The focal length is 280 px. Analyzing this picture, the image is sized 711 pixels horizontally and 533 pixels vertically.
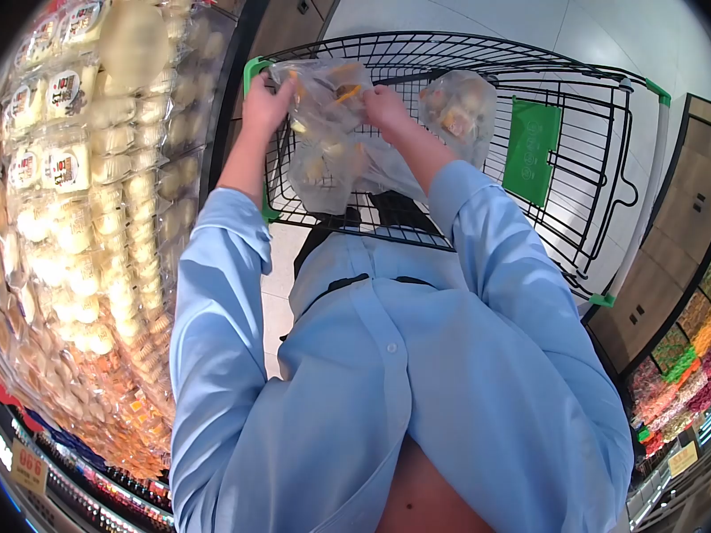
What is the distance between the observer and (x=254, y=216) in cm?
31.3

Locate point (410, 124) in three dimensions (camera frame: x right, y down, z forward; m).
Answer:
(0.080, -0.212, 0.363)

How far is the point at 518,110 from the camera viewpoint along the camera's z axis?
1.752 feet

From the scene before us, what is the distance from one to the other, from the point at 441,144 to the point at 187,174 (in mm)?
516

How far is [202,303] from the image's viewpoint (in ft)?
0.770

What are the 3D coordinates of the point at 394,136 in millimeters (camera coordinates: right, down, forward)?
(59, -200, 385)

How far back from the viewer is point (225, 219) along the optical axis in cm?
27.8

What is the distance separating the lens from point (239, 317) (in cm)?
25.6

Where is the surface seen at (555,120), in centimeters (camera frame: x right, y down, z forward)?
(45.8, -34.8, 44.1)

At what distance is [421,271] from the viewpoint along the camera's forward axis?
0.402m

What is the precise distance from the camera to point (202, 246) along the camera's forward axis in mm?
269

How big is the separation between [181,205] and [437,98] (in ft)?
2.314

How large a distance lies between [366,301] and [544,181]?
0.569 metres

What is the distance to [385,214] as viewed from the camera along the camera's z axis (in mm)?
1212

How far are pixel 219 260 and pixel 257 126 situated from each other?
214mm

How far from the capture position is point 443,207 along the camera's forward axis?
1.078ft
